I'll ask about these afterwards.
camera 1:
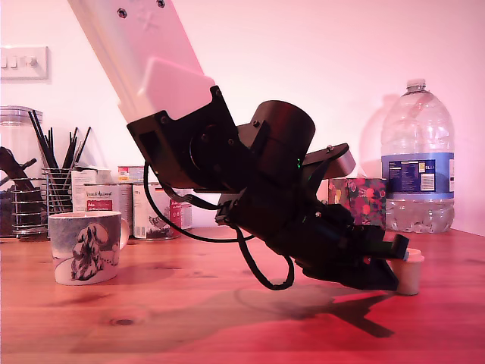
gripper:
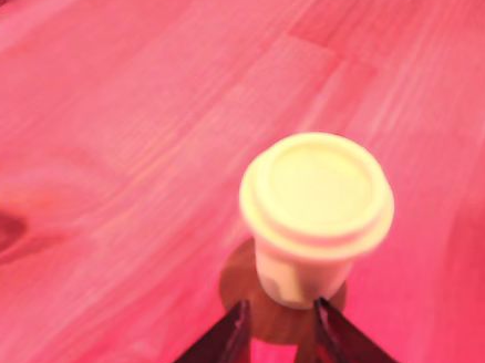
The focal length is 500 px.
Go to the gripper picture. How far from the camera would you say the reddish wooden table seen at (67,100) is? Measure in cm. 18.8
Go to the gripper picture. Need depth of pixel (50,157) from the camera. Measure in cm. 16.8
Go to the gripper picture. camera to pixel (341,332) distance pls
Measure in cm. 10.4
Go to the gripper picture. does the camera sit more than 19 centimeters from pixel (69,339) nope
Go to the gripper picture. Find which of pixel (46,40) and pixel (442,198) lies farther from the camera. pixel (46,40)
